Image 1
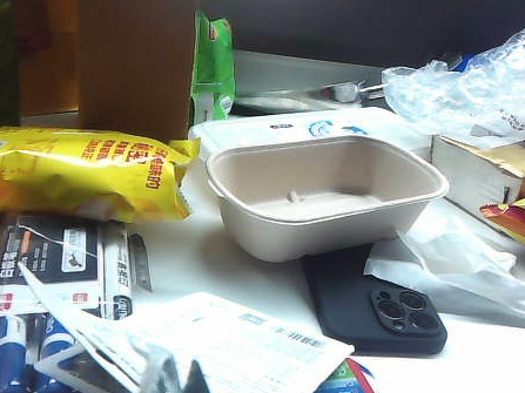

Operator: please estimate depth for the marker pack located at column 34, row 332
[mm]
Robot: 273 millimetres
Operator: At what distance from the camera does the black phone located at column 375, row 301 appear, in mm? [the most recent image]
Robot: 365 millimetres
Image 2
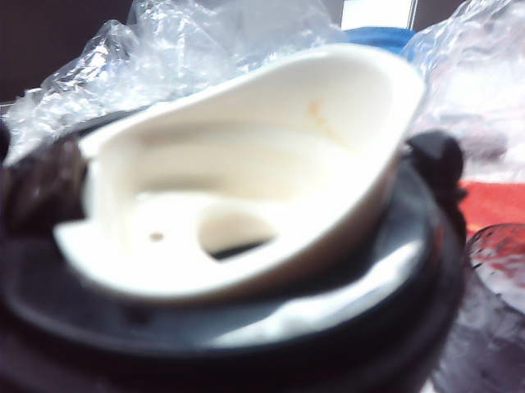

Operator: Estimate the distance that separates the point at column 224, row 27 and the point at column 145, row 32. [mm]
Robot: 72 millimetres
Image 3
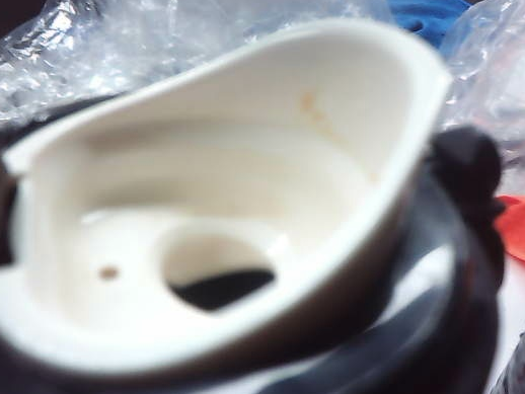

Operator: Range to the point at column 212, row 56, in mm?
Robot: 333 millimetres
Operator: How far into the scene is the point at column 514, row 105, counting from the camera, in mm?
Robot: 410 millimetres
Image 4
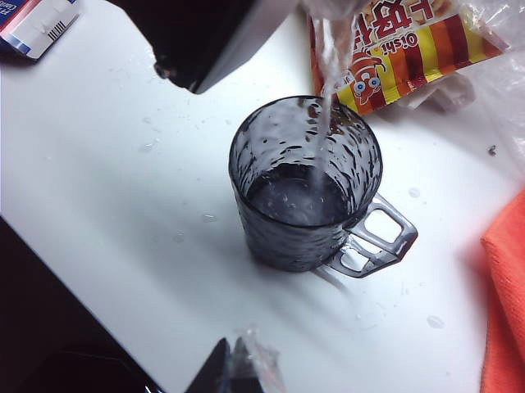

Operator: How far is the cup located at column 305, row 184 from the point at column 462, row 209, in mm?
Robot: 119 millimetres
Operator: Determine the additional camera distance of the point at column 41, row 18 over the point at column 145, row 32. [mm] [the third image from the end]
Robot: 136 millimetres
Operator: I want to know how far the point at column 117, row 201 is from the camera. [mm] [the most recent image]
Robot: 283 millimetres
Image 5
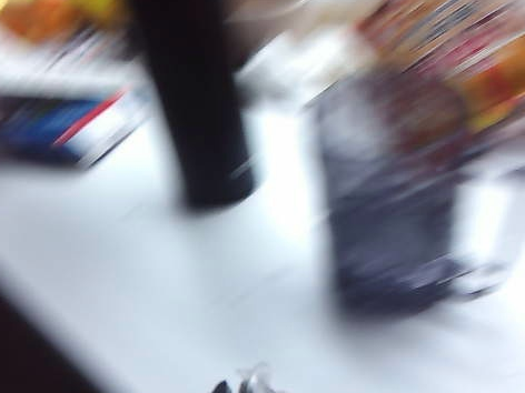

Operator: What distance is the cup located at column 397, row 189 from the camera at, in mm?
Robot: 209 millimetres
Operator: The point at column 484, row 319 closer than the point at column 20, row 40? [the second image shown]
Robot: yes
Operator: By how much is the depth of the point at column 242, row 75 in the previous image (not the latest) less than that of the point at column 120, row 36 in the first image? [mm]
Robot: 65 millimetres
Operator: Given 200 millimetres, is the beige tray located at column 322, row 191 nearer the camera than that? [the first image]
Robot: no
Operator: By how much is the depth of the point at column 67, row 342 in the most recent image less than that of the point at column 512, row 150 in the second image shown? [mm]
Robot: 173 millimetres
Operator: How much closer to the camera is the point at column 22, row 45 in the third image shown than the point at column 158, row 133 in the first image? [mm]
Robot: 134 millimetres
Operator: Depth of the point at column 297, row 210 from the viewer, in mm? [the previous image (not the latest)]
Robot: 272 millimetres
